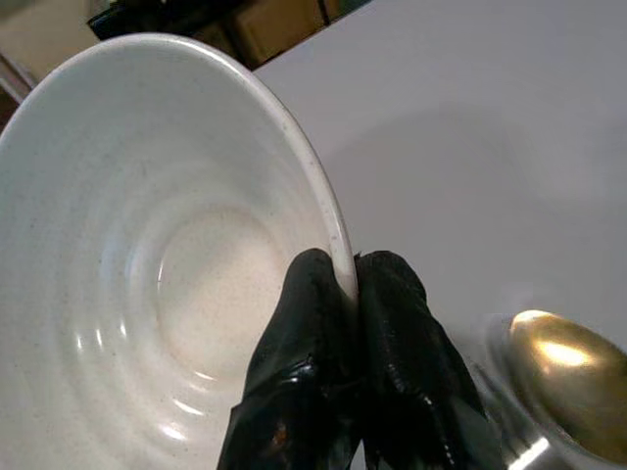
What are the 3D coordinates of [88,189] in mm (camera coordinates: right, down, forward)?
(-87, -16, 154)

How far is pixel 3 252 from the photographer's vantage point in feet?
0.501

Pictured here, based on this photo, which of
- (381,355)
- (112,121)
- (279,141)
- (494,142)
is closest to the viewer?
(381,355)

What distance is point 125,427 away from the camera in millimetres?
149

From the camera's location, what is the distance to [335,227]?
8.1 centimetres

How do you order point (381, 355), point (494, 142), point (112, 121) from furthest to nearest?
point (494, 142) > point (112, 121) > point (381, 355)

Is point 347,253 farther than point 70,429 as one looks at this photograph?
No

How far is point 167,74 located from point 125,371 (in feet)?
0.373

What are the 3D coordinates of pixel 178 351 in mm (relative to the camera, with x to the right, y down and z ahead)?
(-52, 47, 154)

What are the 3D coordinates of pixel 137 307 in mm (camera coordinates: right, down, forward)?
(-72, 32, 162)

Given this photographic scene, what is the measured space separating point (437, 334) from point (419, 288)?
1.4 centimetres

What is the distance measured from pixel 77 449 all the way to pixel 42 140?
11.4 cm

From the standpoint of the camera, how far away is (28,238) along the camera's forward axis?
0.511ft

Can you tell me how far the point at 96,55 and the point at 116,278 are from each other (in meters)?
0.087

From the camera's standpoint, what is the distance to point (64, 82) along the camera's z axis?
126mm

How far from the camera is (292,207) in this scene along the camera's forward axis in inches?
4.48

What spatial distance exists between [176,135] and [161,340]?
8.0 centimetres

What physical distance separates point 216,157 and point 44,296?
0.097 meters

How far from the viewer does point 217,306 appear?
0.146 m

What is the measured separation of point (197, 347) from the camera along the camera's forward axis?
0.492 ft

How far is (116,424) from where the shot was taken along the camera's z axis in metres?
0.150

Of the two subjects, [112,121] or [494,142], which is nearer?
[112,121]
